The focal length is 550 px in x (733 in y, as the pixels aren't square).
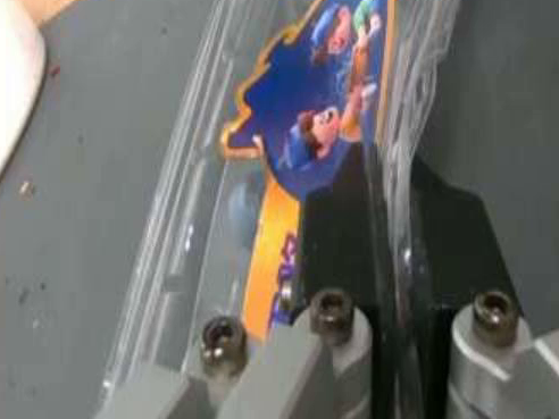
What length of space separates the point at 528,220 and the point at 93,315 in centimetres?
16.8

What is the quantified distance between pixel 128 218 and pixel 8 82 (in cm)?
15.7

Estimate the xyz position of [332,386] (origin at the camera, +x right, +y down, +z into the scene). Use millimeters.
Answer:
(8, 20, 84)

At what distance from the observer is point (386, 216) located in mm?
112

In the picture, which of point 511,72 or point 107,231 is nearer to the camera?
point 511,72

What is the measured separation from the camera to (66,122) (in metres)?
0.325

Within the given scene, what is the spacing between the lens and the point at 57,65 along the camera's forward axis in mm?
376

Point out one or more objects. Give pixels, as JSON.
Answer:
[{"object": "clear lid", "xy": [322, 66]}]

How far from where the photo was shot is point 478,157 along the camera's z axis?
15.0cm

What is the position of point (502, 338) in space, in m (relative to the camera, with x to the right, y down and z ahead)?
(0.035, 0.015, 0.084)

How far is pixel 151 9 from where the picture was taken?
1.068 feet

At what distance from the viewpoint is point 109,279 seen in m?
0.233

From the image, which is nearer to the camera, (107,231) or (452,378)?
(452,378)

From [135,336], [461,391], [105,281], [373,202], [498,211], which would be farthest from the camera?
[105,281]

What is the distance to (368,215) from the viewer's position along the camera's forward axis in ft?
0.356

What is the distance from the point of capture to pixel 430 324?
93mm

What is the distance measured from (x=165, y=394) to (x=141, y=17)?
0.279 m

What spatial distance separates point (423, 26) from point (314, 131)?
37 mm
